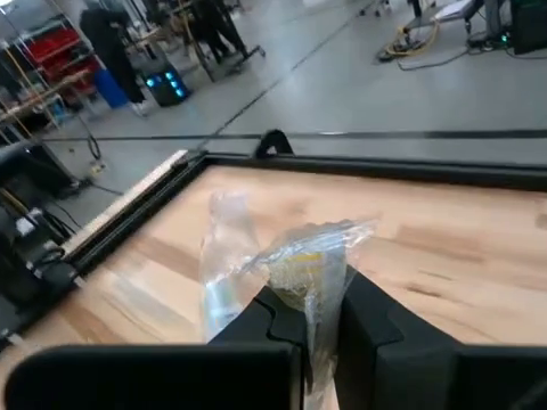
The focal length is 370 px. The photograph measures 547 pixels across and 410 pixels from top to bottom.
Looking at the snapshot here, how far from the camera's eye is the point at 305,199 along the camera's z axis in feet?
1.660

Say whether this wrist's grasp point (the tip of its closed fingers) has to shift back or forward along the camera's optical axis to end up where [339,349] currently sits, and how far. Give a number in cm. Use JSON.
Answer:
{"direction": "back", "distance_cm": 2.9}

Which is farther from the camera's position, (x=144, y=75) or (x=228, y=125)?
(x=144, y=75)

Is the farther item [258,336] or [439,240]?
[439,240]

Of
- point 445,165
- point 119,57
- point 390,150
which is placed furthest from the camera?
point 119,57

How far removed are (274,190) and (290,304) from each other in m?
0.487

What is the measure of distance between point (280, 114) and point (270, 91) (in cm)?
73.6

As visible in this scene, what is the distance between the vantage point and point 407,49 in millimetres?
3297

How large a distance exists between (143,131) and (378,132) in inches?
128.15

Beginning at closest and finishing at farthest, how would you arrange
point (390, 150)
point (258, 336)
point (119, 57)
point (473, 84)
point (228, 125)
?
point (258, 336), point (390, 150), point (473, 84), point (228, 125), point (119, 57)

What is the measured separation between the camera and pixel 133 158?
3945mm

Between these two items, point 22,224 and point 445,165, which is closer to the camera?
point 445,165

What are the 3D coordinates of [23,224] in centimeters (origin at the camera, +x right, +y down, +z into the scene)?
(-41.4, 3.3, 61.3)

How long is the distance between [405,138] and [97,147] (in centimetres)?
406.0

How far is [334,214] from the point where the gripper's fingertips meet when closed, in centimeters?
35.4

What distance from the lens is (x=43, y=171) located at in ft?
12.273

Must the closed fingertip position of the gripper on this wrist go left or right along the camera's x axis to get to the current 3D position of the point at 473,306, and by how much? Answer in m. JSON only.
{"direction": "right", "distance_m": 0.149}

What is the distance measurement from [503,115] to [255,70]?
10.993 ft

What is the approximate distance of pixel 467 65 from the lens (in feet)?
8.590

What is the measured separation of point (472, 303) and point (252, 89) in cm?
416.4

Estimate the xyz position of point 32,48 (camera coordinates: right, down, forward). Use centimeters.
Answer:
(-314.2, -204.4, 482.7)

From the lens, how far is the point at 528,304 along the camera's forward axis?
27.6 centimetres

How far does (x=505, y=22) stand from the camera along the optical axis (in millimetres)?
2634

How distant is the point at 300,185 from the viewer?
1.785 feet

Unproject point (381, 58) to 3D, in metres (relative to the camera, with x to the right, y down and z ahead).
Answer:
(0.993, -1.350, 3.382)

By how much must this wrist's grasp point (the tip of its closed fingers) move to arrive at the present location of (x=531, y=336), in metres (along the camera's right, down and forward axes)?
(0.172, 0.075, 0.150)

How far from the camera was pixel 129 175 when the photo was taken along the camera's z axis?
11.839 ft
